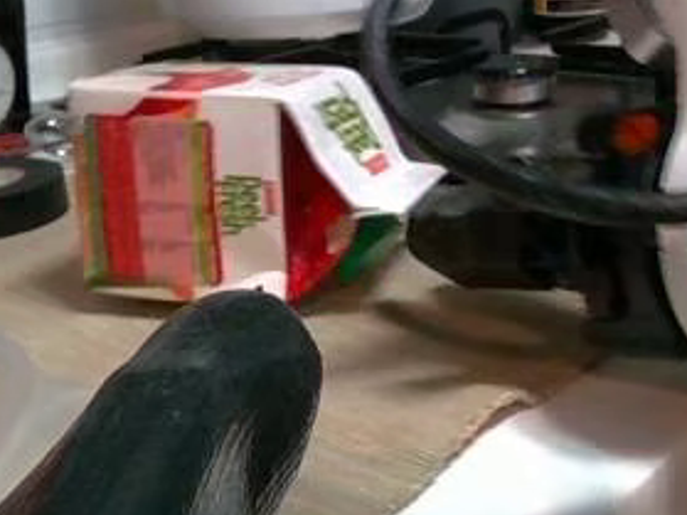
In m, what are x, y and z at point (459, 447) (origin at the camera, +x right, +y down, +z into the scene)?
(0.028, 0.046, 0.241)

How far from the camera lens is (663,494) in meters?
0.24

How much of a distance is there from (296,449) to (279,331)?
0.01 meters

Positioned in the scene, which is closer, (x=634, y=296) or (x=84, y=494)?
(x=84, y=494)

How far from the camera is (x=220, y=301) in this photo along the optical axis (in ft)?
0.32

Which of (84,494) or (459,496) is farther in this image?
(459,496)

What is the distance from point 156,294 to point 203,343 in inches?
9.79

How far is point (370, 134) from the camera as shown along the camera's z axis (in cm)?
32.2

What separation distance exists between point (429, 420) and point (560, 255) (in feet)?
0.17

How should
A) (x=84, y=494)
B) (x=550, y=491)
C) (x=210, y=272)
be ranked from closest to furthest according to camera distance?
1. (x=84, y=494)
2. (x=550, y=491)
3. (x=210, y=272)

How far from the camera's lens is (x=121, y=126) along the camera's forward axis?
317mm

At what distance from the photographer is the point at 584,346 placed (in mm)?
279

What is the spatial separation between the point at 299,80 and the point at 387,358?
0.305 feet

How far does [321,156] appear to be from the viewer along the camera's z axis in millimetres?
302

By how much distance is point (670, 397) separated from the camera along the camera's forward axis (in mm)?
253

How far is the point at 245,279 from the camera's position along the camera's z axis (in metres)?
0.32

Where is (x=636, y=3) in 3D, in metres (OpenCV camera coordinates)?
(0.070, -0.061, 0.234)

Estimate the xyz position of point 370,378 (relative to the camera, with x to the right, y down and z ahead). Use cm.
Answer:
(0.8, 3.3, 27.5)

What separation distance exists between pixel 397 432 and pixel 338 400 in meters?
0.02

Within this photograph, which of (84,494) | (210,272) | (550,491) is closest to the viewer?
(84,494)

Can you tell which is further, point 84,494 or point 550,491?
point 550,491

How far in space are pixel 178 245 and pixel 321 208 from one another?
0.05 metres

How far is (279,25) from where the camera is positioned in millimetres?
598
